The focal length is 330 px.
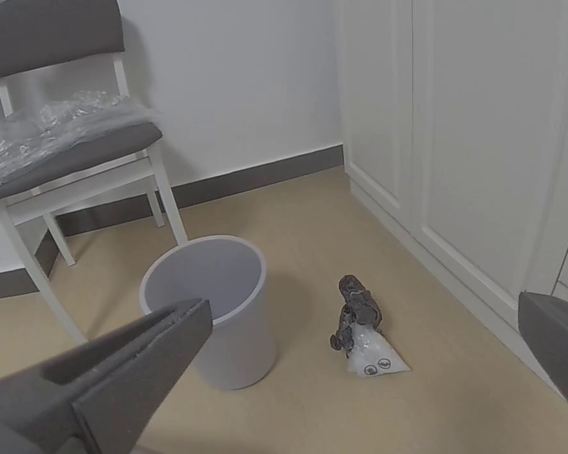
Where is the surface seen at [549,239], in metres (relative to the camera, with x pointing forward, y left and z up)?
(0.403, -0.384, -0.040)

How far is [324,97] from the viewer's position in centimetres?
119.3

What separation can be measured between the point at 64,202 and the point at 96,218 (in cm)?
61.2

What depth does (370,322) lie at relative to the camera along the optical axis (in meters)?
0.609

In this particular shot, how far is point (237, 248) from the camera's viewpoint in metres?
0.688

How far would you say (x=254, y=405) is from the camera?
2.129 ft

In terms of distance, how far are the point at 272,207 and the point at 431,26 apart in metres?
0.837

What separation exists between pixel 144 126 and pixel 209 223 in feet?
1.681

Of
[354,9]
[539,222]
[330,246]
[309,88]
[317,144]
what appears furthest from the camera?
[317,144]

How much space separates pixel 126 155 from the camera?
0.650 meters

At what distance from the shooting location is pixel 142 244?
1120 mm

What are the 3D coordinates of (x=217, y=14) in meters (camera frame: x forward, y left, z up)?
(0.931, 0.243, 0.656)

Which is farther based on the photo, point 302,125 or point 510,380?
point 302,125

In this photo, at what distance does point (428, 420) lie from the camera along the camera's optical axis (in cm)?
54.9

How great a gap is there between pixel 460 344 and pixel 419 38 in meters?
0.638

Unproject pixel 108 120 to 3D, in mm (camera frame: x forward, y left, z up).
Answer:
(656, 376, 202)

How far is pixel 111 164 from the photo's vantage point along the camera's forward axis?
678mm

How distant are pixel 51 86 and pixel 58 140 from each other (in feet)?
1.710

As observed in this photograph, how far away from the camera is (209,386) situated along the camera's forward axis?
27.33 inches

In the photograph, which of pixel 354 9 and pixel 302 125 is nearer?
pixel 354 9

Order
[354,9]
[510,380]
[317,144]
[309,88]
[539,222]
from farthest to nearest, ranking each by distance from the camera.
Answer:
[317,144], [309,88], [354,9], [510,380], [539,222]

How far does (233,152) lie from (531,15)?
1.064 metres

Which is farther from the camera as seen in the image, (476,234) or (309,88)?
(309,88)
